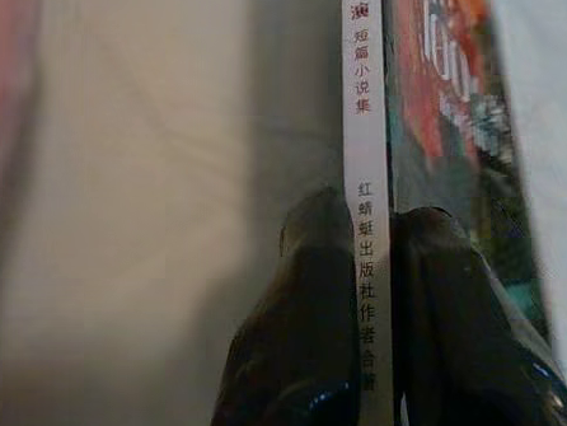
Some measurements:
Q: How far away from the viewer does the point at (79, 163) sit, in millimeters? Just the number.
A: 159
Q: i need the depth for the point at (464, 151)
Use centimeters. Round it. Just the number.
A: 17
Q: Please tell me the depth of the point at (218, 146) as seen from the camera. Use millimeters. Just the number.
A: 178
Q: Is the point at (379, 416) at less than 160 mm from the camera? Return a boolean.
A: true
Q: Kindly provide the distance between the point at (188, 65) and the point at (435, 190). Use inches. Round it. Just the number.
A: 4
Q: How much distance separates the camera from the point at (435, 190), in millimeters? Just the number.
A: 149
